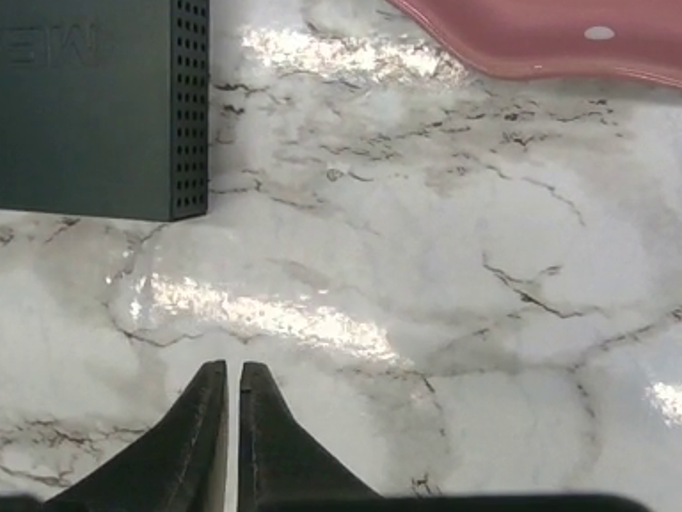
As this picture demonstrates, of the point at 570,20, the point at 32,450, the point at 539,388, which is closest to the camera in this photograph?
the point at 570,20

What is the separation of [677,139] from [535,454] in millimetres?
92

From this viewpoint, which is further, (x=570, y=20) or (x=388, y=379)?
(x=388, y=379)

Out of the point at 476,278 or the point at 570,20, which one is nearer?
the point at 570,20

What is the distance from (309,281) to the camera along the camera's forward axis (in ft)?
0.71

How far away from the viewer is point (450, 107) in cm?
19.7

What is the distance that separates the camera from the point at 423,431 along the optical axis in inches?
8.37

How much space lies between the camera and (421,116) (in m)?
0.20

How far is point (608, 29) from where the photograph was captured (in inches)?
6.82

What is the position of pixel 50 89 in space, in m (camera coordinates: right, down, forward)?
(-0.086, -0.049, 0.200)

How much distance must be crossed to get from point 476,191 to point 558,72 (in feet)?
0.14

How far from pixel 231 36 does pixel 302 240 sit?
6.5 centimetres

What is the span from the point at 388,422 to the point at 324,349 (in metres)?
0.03

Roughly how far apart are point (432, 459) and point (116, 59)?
0.15 meters

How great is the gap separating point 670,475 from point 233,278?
0.448 feet

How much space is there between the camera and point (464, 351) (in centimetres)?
20.6

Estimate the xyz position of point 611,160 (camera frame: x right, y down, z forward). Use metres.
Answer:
(0.069, -0.024, 0.189)

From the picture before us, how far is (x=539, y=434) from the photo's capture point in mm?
204

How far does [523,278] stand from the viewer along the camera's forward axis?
0.20 m

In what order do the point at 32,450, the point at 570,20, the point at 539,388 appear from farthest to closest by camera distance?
the point at 32,450
the point at 539,388
the point at 570,20

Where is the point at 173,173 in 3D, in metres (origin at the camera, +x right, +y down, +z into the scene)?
(-0.048, -0.023, 0.195)

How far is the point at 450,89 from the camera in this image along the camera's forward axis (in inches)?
7.73
